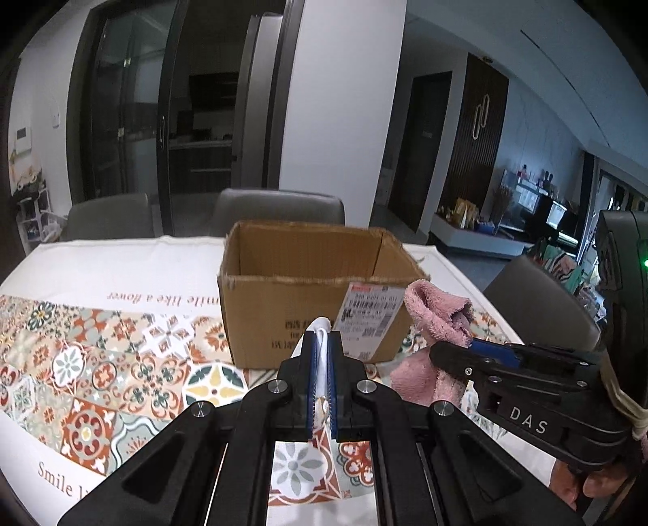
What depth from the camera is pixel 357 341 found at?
0.30m

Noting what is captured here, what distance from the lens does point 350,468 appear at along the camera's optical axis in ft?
0.69

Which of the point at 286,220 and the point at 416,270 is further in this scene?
the point at 286,220

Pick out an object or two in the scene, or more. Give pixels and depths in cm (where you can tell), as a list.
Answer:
- cardboard box [284, 316]: 25.6 cm
- tablecloth [101, 279]

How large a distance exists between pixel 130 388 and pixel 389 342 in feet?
1.18

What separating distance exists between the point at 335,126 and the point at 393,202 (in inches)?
96.07

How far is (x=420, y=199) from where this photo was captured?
8.987ft

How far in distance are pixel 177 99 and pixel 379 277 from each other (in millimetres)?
3730

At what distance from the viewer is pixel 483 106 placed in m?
1.66

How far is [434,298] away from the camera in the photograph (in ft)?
0.56

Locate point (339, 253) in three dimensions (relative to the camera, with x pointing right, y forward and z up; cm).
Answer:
(2.9, 38.7, 3.5)

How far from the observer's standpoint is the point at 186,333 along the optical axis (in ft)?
1.11

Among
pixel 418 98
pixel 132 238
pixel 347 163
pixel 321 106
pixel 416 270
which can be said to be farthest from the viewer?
pixel 418 98

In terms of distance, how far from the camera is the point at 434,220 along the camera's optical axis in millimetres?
2388

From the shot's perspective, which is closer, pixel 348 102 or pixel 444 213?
pixel 348 102

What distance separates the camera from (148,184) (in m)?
1.34

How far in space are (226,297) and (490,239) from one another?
2.76 meters

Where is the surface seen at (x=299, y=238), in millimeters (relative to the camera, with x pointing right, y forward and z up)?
(-31, 363, 54)
